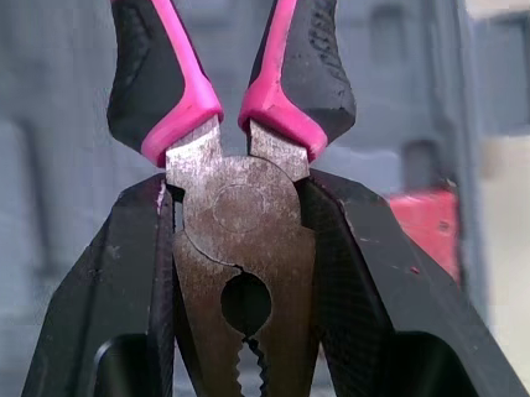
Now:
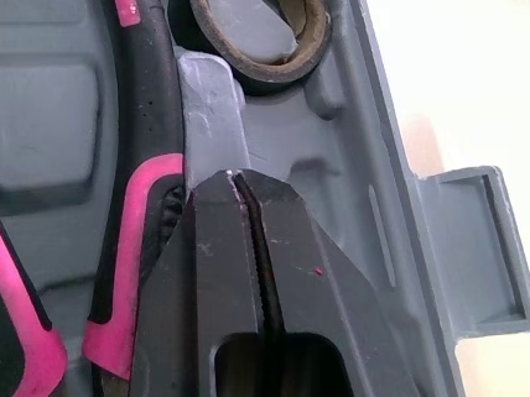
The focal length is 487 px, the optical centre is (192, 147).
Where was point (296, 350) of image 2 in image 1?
on the gripper
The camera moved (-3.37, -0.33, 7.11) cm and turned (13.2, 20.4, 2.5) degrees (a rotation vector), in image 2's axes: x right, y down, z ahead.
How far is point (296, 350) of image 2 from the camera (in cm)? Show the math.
Match in image 1: it moves with the camera, so can't triangulate
Estimated depth ≈ 5.7 cm
